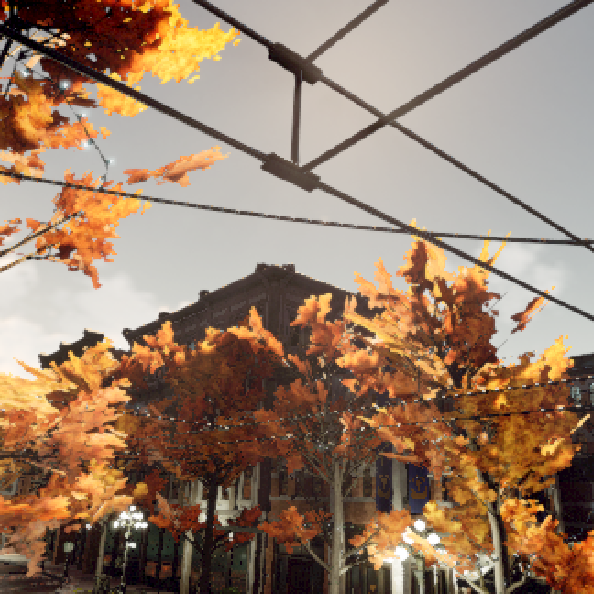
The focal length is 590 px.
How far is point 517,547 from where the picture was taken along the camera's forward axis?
37.2 ft

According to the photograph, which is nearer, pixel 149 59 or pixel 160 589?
pixel 149 59

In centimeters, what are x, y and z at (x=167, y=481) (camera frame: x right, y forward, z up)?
(-622, 2800, -875)

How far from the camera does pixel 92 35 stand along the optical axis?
17.3ft

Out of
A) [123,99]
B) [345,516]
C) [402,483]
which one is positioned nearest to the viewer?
[123,99]

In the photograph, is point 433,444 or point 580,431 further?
point 580,431

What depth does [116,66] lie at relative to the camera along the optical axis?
5638 millimetres

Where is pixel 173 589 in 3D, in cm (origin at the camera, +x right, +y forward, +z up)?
(-588, 2776, -1371)

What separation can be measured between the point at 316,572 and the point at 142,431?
1044 cm

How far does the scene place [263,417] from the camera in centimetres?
1666

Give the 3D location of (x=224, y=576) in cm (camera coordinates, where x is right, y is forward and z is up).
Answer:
(-307, 2465, -1161)

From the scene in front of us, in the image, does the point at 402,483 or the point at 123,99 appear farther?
the point at 402,483

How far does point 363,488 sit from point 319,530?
10.4 ft

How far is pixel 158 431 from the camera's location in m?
27.5

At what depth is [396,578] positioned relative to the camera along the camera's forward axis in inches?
724

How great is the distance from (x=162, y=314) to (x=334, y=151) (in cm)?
3337

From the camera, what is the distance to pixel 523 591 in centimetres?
1646

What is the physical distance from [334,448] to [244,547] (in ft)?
32.8

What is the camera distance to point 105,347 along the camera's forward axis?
30690mm

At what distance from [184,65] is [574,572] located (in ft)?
36.4

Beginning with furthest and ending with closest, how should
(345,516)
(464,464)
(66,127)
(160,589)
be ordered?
(160,589), (345,516), (464,464), (66,127)

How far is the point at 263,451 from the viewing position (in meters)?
17.1

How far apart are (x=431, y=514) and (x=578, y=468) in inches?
637
